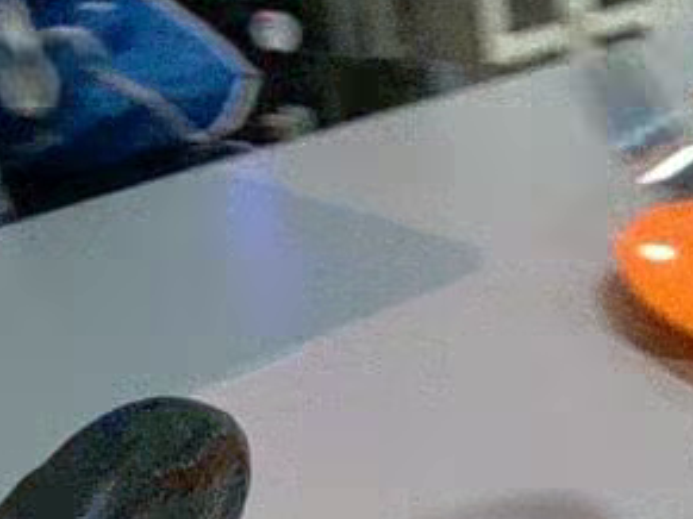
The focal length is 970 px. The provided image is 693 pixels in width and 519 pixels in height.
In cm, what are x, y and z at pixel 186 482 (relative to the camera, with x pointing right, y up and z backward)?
(-1.4, -1.9, -8.4)

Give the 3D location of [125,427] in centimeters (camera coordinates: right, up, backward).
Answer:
(-1.9, -1.5, -8.6)

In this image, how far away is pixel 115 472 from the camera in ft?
0.255

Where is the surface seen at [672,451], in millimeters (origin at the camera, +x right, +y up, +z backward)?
(111, -65, -314)

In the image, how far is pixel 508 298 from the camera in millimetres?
452

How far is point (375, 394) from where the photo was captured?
38.9cm

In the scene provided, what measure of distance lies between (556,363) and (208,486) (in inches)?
12.32

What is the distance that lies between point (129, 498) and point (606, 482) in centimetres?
25.7

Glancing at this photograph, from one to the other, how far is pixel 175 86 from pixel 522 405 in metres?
0.616

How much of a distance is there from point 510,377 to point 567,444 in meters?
0.055

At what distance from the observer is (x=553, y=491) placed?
0.306 metres

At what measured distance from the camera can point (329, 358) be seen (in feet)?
1.403

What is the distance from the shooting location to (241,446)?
99 millimetres

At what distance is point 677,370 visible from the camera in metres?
0.361

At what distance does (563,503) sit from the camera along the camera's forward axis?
0.299m

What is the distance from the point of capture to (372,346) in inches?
17.02
